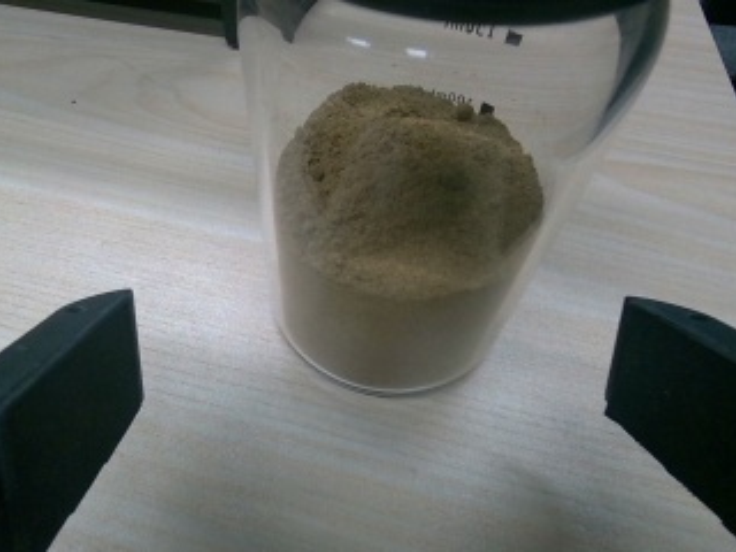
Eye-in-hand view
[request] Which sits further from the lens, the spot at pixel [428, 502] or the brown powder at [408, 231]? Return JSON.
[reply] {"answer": "spot at pixel [428, 502]"}
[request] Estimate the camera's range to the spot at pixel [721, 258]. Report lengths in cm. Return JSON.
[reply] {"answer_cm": 21.1}
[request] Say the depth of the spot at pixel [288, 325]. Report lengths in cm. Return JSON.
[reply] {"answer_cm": 15.5}
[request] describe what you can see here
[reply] a clear container partly filled with a heaped powder stands on a light wood-grain surface. there are some dark printed markings on its side and a dark rim at the top. two black gripper fingers reach in from the left and right edges.
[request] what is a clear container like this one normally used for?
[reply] it's normally used for holding or storing things like powders or liquids.
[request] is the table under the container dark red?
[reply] no, it's pale wood grain
